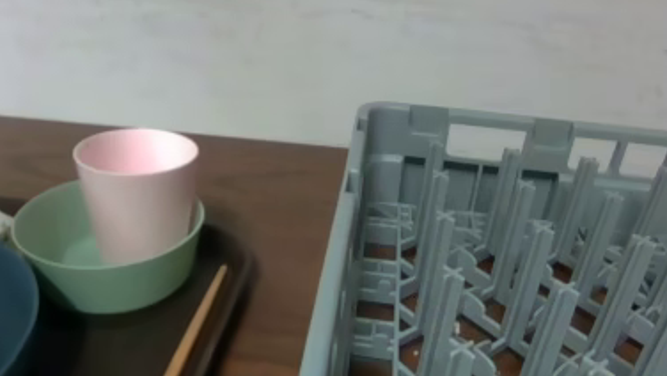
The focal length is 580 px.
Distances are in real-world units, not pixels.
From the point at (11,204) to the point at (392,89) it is 0.361 m.
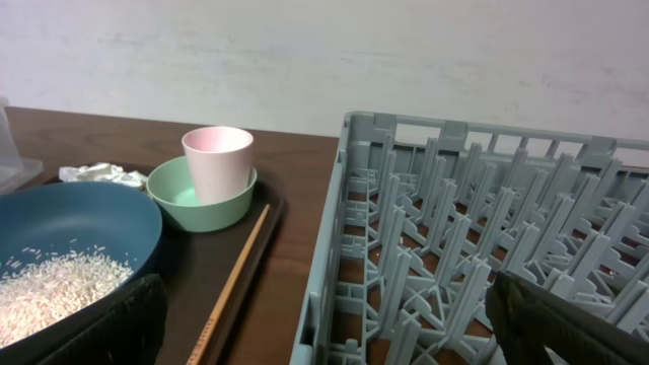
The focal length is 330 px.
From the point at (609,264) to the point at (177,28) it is 0.671 m.
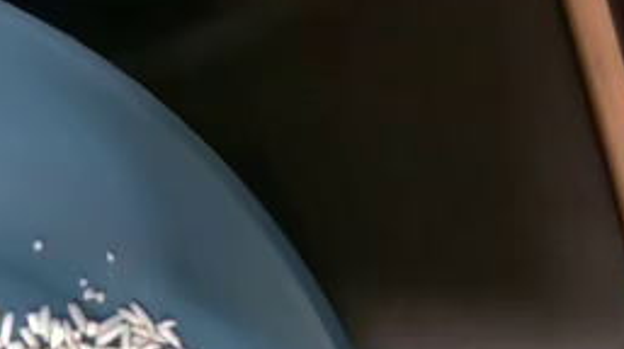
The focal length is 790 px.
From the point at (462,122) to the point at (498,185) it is 0.014 m.
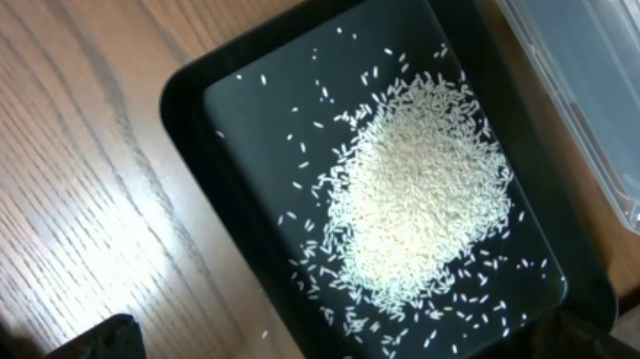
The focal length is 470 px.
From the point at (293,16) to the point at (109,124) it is 0.131 m.
